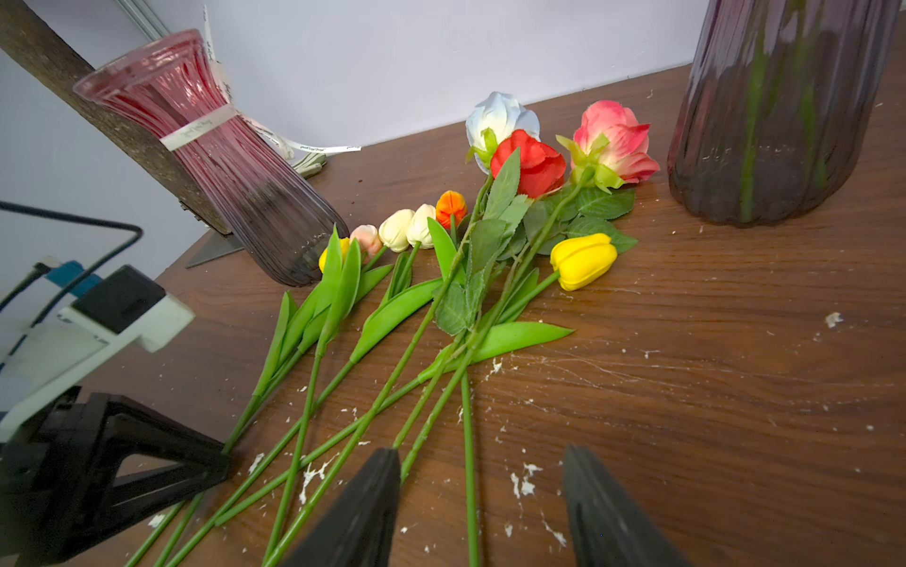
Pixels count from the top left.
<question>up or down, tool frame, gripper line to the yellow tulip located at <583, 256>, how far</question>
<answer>0.5 centimeters up</answer>
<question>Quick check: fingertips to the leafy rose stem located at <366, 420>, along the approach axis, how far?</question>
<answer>10.1 centimeters</answer>
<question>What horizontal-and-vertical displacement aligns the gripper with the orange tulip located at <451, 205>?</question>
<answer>1.7 centimeters left, 1.0 centimeters up</answer>
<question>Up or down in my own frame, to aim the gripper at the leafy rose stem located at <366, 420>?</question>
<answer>Down</answer>
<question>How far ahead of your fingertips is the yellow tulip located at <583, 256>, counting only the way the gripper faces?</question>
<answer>14.5 centimeters</answer>
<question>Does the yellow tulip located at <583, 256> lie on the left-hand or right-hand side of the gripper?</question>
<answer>Right</answer>
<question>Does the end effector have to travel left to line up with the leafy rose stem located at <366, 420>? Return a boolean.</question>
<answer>True</answer>
